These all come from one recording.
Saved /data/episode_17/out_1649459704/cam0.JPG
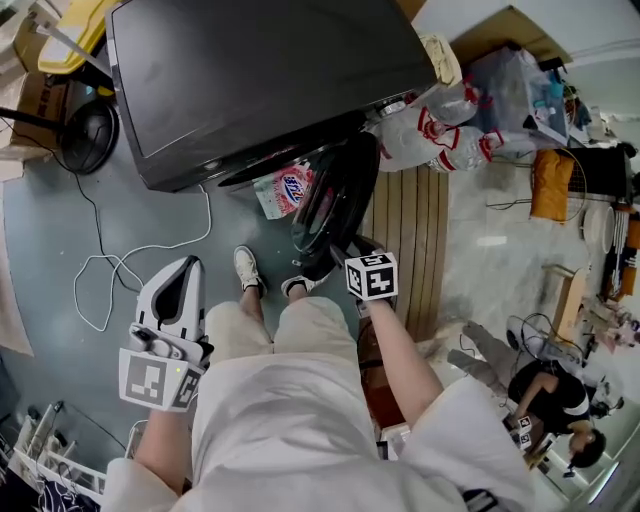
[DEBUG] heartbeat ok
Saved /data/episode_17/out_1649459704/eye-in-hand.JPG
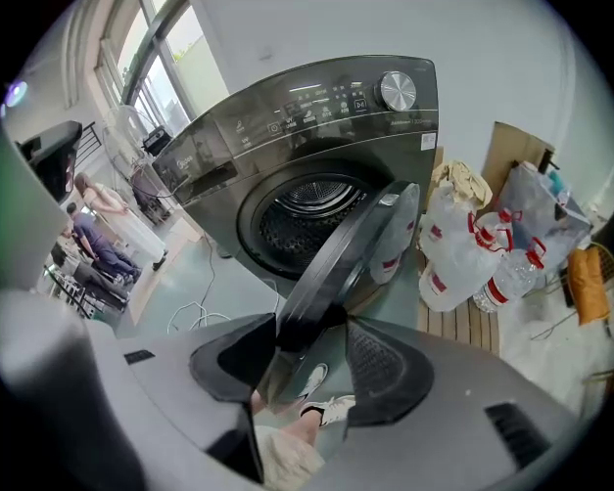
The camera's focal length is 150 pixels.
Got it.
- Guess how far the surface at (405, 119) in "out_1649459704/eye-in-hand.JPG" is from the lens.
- The depth is 0.18 meters.
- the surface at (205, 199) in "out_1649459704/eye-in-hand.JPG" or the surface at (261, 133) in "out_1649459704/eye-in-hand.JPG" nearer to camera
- It's the surface at (261, 133) in "out_1649459704/eye-in-hand.JPG".
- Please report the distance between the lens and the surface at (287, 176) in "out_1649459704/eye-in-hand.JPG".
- That's 0.27 meters.
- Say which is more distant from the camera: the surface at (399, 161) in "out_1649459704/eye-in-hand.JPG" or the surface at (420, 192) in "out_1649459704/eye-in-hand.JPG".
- I think the surface at (420, 192) in "out_1649459704/eye-in-hand.JPG".
